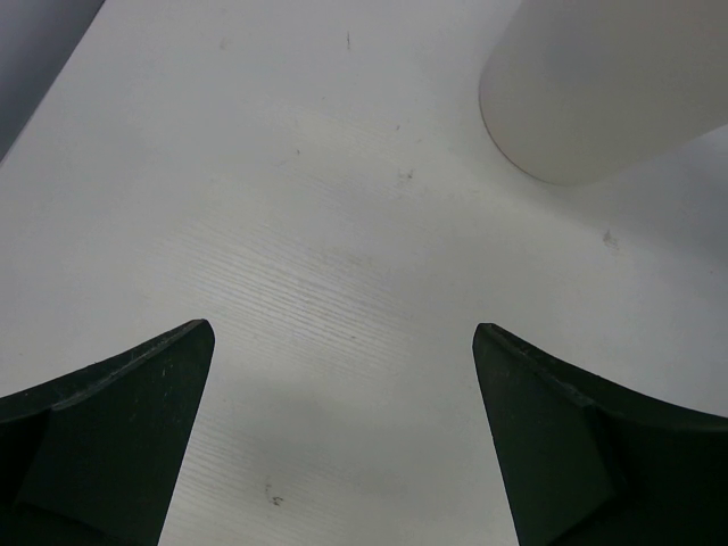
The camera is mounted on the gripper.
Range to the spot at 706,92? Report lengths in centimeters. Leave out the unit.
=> 21
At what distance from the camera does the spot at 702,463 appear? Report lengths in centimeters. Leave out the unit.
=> 5
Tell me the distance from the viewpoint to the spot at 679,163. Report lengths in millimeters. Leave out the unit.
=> 419
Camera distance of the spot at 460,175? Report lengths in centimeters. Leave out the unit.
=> 38
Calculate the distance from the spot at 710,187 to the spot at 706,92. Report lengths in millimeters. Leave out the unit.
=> 264
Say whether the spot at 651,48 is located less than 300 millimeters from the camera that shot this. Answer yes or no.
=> Yes
